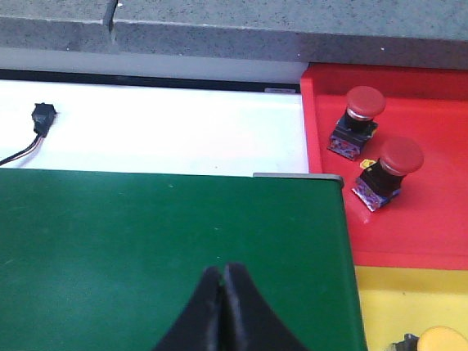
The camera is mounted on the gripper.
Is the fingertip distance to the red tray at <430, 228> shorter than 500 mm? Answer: Yes
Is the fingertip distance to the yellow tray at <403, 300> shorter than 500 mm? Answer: Yes
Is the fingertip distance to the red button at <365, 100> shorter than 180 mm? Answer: No
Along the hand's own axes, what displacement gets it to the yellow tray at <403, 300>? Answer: Right by 159 mm, down by 151 mm, forward by 207 mm
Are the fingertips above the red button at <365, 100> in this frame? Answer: No
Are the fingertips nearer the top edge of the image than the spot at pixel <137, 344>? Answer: Yes
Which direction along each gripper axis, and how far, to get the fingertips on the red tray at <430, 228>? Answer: Right by 202 mm, down by 107 mm, forward by 262 mm
